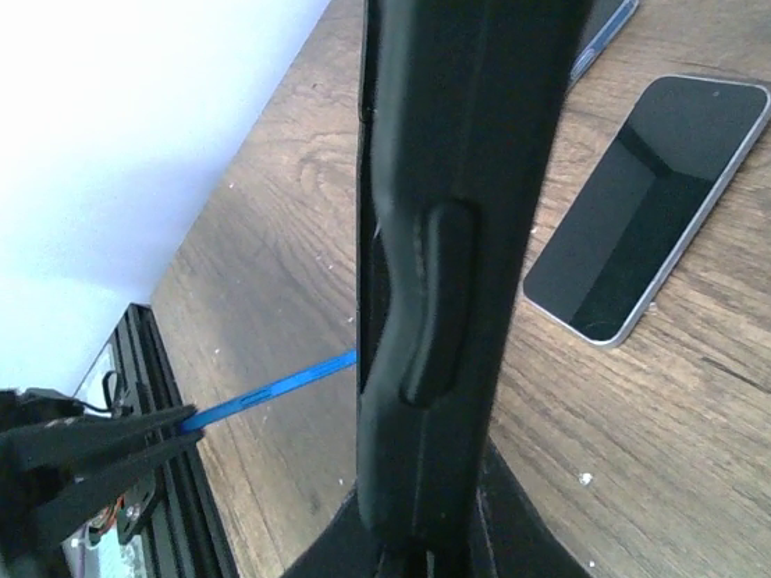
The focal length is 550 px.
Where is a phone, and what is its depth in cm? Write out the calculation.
Position in the image: (684, 141)
Edge pixels: (565, 325), (721, 81)
Apparent size = sqrt((721 - 565)**2 + (325 - 81)**2) = 290 px
Actual size ~ 14.7 cm
Distance from the camera = focal length * actual size / apparent size = 550 * 14.7 / 290 = 27.9 cm
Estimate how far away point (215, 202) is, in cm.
74.6
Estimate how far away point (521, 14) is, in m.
0.031
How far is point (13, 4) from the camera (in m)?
0.630
